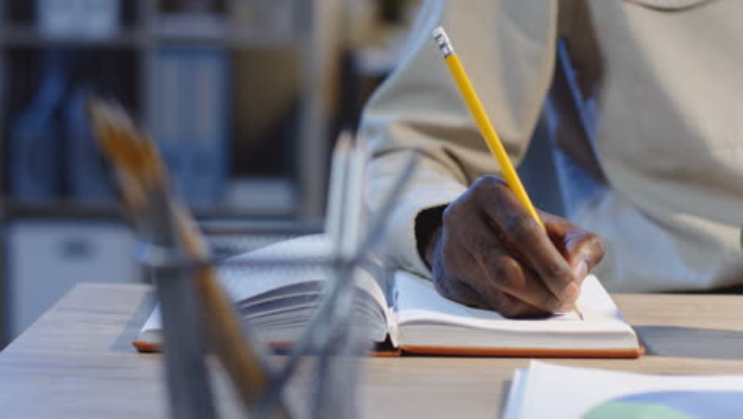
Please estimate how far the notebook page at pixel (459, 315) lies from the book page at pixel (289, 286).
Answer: Around 16.9cm, point to point.
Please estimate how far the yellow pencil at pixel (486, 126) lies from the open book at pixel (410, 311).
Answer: Around 12.8cm, point to point.
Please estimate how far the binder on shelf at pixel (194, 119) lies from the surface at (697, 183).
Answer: Around 130.4cm, point to point.
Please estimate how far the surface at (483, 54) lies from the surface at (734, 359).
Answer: Around 43.9cm, point to point.
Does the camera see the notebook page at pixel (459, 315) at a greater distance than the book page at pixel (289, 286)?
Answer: yes
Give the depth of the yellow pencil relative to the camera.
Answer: The depth is 95.7cm.
